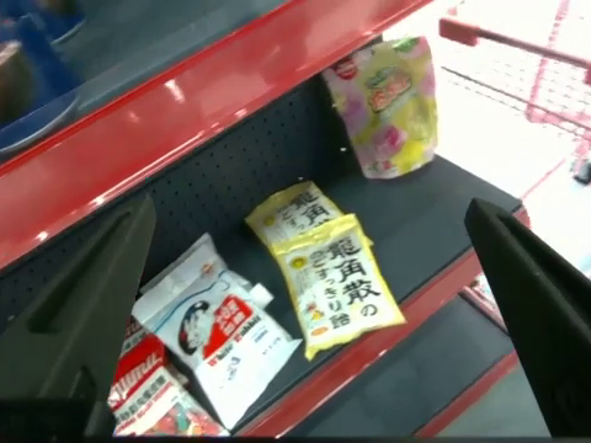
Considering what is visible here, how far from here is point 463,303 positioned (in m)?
0.916

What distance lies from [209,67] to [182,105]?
0.024 m

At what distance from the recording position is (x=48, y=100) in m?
0.187

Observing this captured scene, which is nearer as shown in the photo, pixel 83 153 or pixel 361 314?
pixel 83 153

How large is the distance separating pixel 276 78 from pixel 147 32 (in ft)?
0.280

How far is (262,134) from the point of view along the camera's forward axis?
2.076ft

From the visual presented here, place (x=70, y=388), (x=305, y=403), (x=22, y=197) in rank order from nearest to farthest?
(x=70, y=388) < (x=22, y=197) < (x=305, y=403)

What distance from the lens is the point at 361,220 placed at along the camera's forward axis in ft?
2.108

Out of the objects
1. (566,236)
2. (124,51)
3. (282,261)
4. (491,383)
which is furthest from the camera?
(566,236)

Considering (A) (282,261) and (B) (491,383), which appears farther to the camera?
(B) (491,383)

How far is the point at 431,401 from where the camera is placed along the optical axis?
81.2 centimetres

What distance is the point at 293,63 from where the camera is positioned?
227 millimetres

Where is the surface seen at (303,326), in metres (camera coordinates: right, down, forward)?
(0.011, 0.137, 0.526)

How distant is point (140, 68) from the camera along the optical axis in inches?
8.11

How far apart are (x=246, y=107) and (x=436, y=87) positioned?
0.512 m

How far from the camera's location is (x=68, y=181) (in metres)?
0.195

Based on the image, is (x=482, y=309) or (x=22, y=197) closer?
(x=22, y=197)

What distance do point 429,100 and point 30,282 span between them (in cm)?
65.7

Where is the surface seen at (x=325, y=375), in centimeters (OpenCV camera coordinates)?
(3.8, 19.6, 51.4)

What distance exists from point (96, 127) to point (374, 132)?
1.651 feet

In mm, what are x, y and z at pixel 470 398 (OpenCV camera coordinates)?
(356, 359, 830)

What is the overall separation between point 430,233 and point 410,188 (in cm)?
9.3

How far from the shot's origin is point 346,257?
57.6 cm
